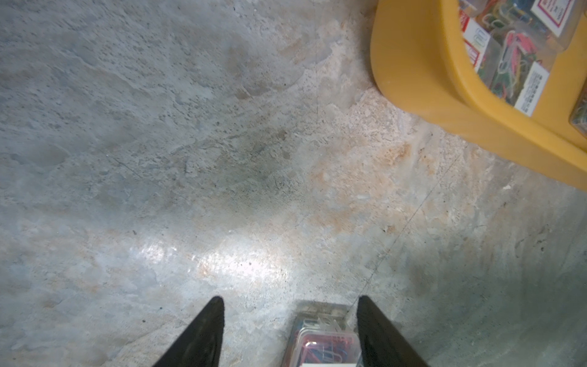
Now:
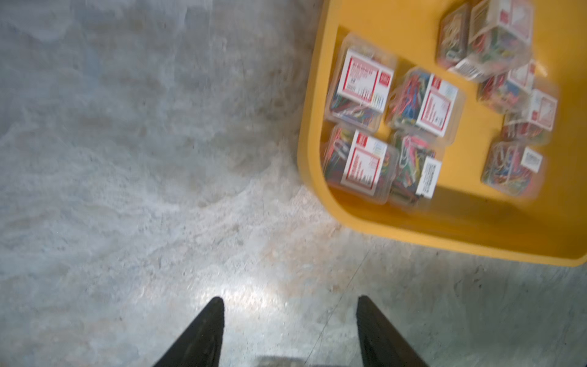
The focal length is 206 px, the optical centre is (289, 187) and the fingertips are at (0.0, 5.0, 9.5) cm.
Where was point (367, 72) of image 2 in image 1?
out of view
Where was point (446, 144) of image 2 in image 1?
[558, 50]
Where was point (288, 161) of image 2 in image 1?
[353, 53]
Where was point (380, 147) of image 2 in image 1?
[482, 36]
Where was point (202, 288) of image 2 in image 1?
[237, 207]
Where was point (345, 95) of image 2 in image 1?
out of view
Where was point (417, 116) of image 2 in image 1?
[533, 1]
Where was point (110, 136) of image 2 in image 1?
out of view
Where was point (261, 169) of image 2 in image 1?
[318, 58]
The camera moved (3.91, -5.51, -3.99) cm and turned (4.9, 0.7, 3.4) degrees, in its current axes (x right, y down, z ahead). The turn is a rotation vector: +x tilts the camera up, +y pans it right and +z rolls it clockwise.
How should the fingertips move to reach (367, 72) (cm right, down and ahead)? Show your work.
Same point in image 1: out of view, so can't triangulate
Estimated depth ≈ 18.0 cm
Right of the camera ≈ 6.8 cm
Down from the camera ≈ -9.5 cm
Offset = (right, down, depth) - fingertips = (6.8, -9.5, 18.0) - (0.0, 5.0, 9.5) = (6.8, -14.5, 8.5) cm
Would the fingertips close on that exact spot? no
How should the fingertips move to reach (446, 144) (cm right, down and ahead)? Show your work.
Same point in image 1: (558, 50)
Lens distortion: small
Corrected for the turn = (558, 50) rotated by (-4.9, -0.7, -3.4) degrees = (530, 62)
Shift in x = 530 - 446 = 84 px
Pixels from centre = 530 - 289 = 241 px
Depth = (focal length * move right - pixels from centre * move ahead) / shift = (206 * 3.91 - 241 * (-3.99)) / 84 = (805.46 - (-961.59)) / 84 = 1767.05 / 84 = 21.0 cm
Right of the camera ≈ 16.0 cm
Down from the camera ≈ -4.2 cm
Offset = (right, down, depth) - fingertips = (16.0, -4.2, 21.0) - (0.0, 5.0, 9.5) = (16.0, -9.2, 11.5) cm
Would the fingertips close on that exact spot? no
